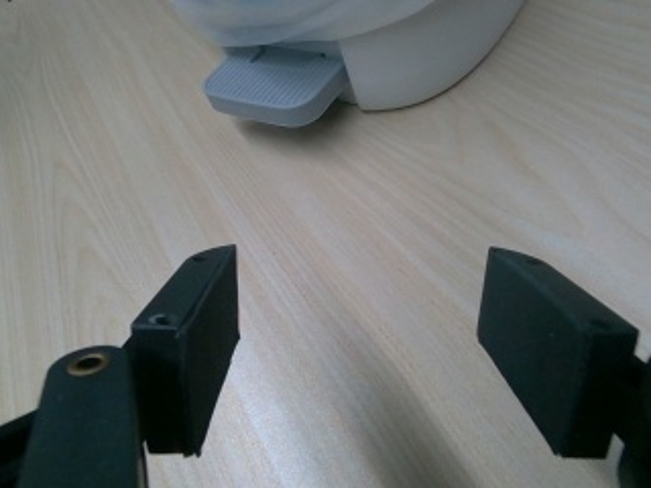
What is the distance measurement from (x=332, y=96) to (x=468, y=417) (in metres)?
0.14

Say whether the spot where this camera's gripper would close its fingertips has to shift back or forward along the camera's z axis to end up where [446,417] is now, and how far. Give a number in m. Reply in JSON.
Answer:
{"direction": "forward", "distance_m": 0.022}

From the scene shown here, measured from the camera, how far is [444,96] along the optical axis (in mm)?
209

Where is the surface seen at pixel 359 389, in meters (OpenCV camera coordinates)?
(0.011, 0.048, 0.146)

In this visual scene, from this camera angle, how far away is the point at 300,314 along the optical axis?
16.6cm

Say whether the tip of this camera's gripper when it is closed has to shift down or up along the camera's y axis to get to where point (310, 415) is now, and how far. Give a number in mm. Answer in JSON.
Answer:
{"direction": "down", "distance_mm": 50}

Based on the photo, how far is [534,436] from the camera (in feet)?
0.41

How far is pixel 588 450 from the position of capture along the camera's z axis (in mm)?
72

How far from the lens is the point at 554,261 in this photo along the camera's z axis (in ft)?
0.50

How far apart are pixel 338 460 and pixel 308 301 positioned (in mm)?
56

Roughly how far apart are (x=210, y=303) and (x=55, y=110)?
11.53 inches

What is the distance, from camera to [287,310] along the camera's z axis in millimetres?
169

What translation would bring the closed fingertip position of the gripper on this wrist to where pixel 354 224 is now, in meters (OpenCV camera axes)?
(0.006, -0.014, 0.070)

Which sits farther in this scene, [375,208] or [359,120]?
[359,120]

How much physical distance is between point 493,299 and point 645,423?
0.04 metres

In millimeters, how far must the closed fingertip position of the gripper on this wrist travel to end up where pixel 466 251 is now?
68

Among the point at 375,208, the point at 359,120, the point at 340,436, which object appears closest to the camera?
the point at 340,436

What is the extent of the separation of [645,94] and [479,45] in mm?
70

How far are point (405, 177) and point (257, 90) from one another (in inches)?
3.08

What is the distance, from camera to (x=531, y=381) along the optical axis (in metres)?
0.08

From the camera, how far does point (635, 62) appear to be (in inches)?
7.51

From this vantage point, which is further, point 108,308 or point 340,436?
point 108,308

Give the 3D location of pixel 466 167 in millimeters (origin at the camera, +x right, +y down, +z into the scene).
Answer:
(58, -32, 184)

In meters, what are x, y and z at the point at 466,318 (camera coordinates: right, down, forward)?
(0.047, 0.025, 0.150)

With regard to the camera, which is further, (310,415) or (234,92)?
(234,92)

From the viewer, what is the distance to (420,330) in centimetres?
15.1

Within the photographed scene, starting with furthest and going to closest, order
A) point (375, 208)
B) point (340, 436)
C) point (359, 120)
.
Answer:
1. point (359, 120)
2. point (375, 208)
3. point (340, 436)
